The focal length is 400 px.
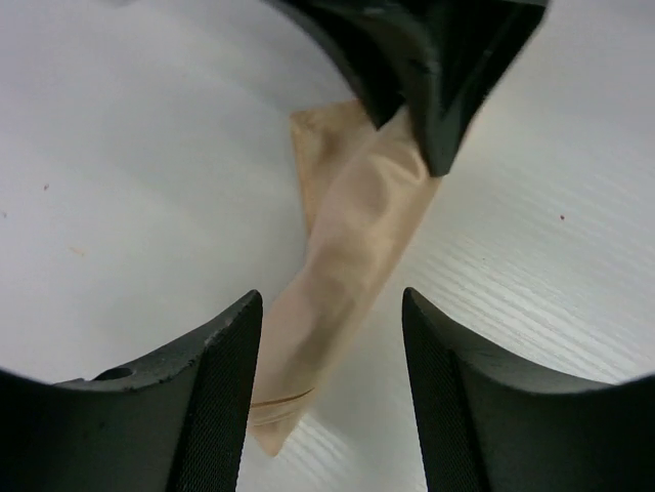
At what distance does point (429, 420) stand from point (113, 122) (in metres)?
0.239

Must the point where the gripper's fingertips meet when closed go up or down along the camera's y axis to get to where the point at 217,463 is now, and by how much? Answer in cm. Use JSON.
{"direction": "down", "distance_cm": 3.2}

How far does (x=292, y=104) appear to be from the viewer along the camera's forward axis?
8.97 inches

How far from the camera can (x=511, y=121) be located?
212mm

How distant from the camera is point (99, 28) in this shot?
0.254 meters

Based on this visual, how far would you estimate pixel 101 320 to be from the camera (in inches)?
8.51

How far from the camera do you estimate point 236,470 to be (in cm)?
11.4

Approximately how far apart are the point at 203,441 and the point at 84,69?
0.260m

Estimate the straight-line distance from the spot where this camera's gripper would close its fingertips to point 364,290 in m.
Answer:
0.031

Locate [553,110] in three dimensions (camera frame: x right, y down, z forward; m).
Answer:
(0.117, -0.073, 0.211)

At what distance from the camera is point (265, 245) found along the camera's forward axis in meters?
0.214

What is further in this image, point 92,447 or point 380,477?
point 380,477

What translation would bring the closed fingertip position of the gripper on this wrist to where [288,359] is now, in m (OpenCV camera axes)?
(-0.018, 0.030, 0.027)

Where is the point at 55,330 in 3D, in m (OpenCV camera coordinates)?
(-0.152, 0.045, 0.218)

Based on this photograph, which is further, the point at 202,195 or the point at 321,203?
the point at 202,195

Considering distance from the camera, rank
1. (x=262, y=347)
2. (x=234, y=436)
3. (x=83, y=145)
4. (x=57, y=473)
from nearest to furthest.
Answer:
(x=57, y=473)
(x=234, y=436)
(x=262, y=347)
(x=83, y=145)

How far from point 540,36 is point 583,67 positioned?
29 millimetres

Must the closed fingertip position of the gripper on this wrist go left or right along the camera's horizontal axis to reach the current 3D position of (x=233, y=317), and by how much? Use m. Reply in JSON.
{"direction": "left", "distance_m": 0.027}

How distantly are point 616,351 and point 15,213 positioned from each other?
0.331 meters

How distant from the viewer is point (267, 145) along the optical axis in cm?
22.5

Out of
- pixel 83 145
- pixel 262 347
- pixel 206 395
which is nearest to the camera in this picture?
pixel 206 395

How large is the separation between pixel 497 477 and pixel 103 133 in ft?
0.857

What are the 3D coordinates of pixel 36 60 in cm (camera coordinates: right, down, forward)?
(-19.1, -12.0, 25.5)

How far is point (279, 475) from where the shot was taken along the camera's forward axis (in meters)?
0.191

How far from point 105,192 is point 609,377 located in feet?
0.918

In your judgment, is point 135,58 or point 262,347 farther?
point 135,58

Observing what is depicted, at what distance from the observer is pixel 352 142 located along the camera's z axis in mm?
218
